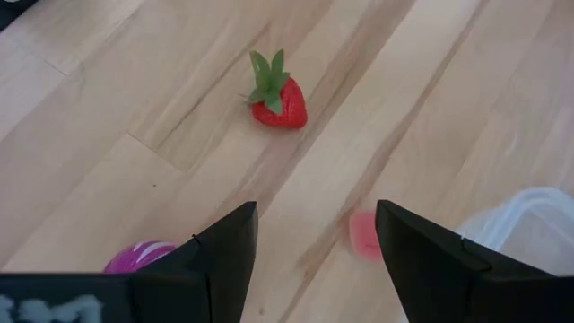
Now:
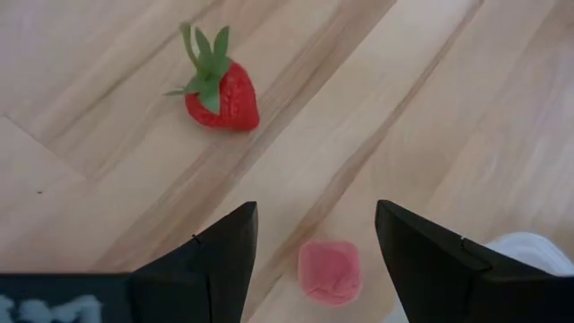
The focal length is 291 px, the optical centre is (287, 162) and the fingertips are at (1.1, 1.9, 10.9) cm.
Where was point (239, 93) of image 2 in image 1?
[293, 98]
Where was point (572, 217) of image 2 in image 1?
out of view
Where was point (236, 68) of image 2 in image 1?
[290, 81]
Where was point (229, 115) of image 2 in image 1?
[287, 116]
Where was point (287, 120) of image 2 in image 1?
[329, 117]
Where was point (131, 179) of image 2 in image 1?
[216, 171]
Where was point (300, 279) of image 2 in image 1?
[352, 242]
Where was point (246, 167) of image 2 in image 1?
[300, 155]
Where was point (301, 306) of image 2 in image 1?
[353, 265]
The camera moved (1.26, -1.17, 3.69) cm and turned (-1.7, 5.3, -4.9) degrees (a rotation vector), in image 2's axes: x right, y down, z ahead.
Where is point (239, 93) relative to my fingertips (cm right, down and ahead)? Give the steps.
Same point in image 1: (293, 98)
Lens distortion: small
Without the rotation = (293, 98) rotated by (1.7, -5.3, 4.9) degrees = (272, 88)
Parallax in x = 272 − 239 = 33 px
Pixels from centre = 272 − 287 = -15 px
Depth = (focal length × move right − pixels from centre × move ahead) ÷ parallax = (291 × 1.26 − (-15) × 3.69) ÷ 33 = (366.66 − (-55.35)) ÷ 33 = 422.01 ÷ 33 = 12.8 cm
Right of the camera = (x − centre x) × depth ÷ focal length = (239 − 287) × 12.8 ÷ 291 = -2.1 cm
Down from the camera = (y − centre y) × depth ÷ focal length = (93 − 162) × 12.8 ÷ 291 = -3.0 cm
Offset = (right, down, depth) − fingertips = (-2.1, -3.0, 12.8) − (1.1, 1.9, 10.9) = (-3.2, -4.9, 1.9) cm
Would the fingertips close on that exact spot? no
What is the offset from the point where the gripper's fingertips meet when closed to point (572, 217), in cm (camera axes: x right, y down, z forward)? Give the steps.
Same point in image 1: out of view, so can't triangulate
Depth by eye ≈ 20.6 cm
Right of the camera ≈ 20.4 cm
Down from the camera ≈ 3.9 cm
Offset = (right, down, depth) − fingertips = (20.4, 3.9, 20.6) − (1.1, 1.9, 10.9) = (19.3, 2.0, 9.7) cm
Would the fingertips close on that exact spot? no
